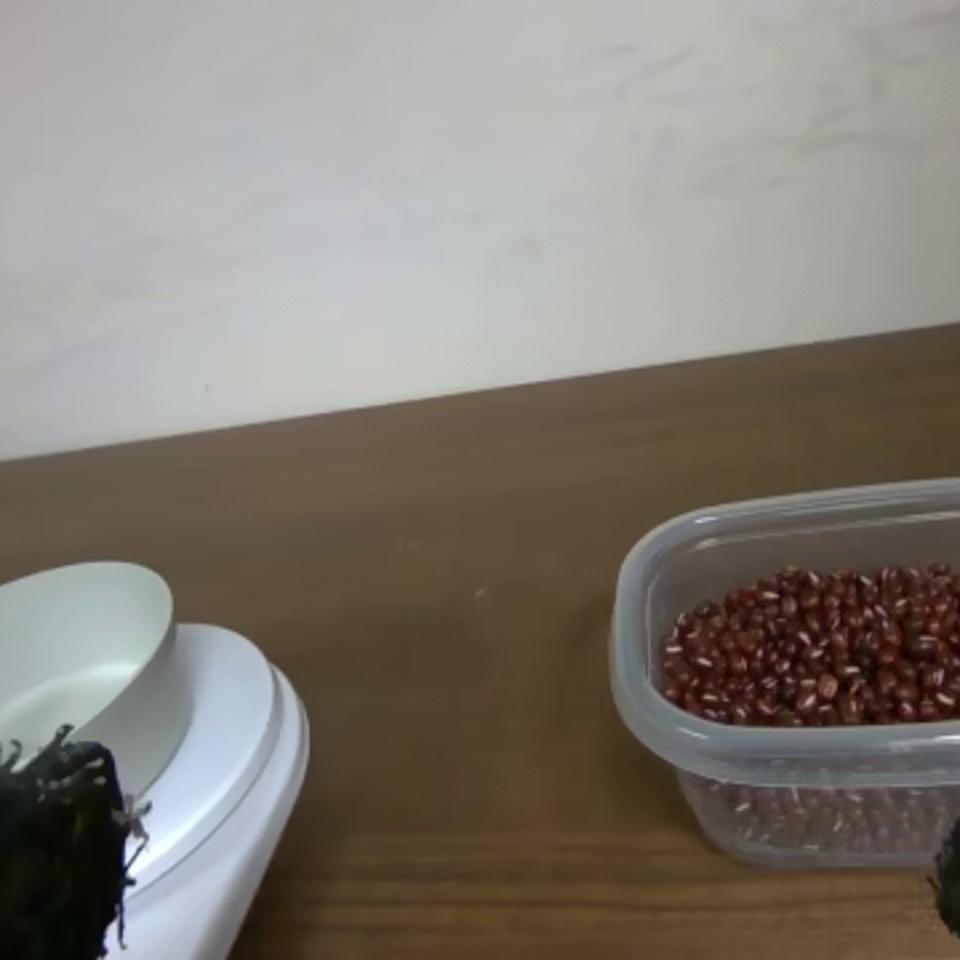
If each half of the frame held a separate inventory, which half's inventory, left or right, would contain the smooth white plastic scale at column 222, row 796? left
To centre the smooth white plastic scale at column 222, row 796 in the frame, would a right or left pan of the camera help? left
